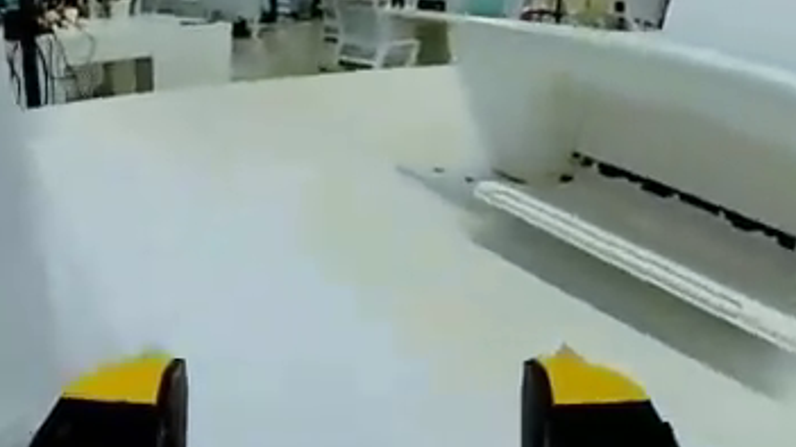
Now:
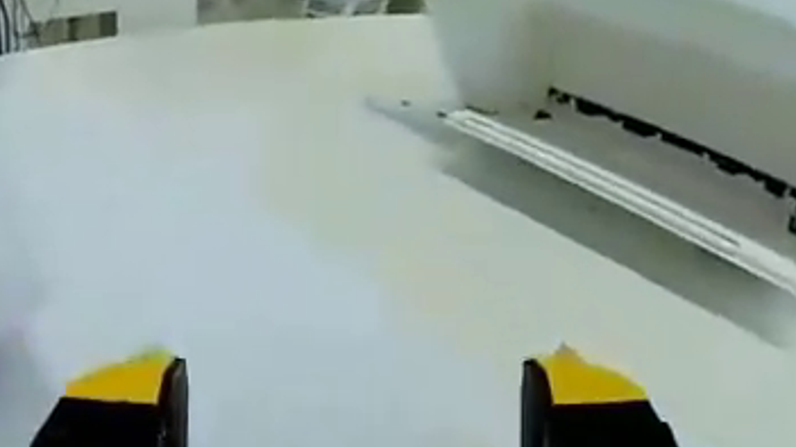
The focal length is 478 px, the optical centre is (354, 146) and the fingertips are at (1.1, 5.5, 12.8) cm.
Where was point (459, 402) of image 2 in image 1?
out of view
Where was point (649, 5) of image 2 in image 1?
[660, 75]
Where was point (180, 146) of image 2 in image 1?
[221, 210]
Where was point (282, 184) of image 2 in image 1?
[318, 252]
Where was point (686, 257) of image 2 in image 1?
[693, 319]
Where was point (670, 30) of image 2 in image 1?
[679, 102]
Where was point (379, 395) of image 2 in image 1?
[398, 443]
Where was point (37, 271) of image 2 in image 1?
[87, 321]
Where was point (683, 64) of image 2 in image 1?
[695, 130]
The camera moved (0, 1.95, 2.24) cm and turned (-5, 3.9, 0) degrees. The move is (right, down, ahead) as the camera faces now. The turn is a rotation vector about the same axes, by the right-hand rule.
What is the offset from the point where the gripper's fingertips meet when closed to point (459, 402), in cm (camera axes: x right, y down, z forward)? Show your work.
Match in image 1: out of view, so can't triangulate
Depth by eye ≈ 14.3 cm
Right of the camera ≈ 3.6 cm
Down from the camera ≈ 8.7 cm
From the fingertips = (right, down, depth) − fingertips = (3.6, 8.7, 14.3) − (1.1, 5.5, 12.8) = (2.5, 3.2, 1.5) cm
Between the fingers? no
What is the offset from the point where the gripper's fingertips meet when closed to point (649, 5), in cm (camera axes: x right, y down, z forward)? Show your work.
Match in image 1: (660, 75)
Lens distortion: too large to triangulate
Depth by eye ≈ 22.9 cm
Right of the camera ≈ 17.0 cm
Down from the camera ≈ -8.2 cm
From the fingertips = (right, down, depth) − fingertips = (17.0, -8.2, 22.9) − (1.1, 5.5, 12.8) = (15.9, -13.7, 10.1) cm
Between the fingers? no
